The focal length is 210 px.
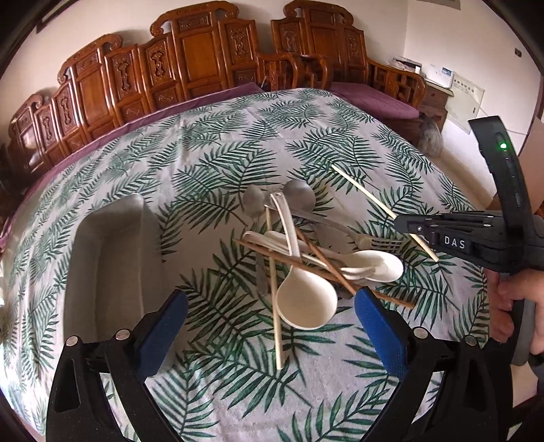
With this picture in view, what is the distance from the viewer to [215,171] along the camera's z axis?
0.323m

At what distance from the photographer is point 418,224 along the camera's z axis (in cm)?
16.9

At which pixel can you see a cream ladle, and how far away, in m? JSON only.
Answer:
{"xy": [306, 301], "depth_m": 0.180}

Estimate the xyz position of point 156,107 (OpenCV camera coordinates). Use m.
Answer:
(-0.680, -0.732, 0.934)

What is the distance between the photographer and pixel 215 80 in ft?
3.115

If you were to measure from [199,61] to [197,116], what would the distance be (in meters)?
0.775

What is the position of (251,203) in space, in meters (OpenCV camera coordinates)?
(-0.027, -0.037, 0.269)

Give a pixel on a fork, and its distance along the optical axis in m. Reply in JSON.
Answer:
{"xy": [379, 242], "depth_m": 0.229}

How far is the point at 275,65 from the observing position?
0.744 metres

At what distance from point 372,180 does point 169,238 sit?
30.9cm

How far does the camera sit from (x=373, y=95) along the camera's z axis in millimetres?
884

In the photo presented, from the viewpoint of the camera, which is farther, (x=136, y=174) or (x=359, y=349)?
(x=136, y=174)

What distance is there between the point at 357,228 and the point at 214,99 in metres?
1.008

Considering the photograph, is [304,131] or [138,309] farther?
[304,131]

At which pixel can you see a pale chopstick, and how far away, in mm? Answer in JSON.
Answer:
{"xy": [274, 296], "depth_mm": 196}

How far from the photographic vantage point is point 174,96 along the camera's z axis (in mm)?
932

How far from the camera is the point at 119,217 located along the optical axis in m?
0.233

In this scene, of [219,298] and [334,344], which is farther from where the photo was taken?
[219,298]

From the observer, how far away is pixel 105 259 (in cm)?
22.4

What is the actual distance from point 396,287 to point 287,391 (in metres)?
0.154

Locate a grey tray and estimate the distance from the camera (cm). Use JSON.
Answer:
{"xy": [102, 265], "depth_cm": 21.7}
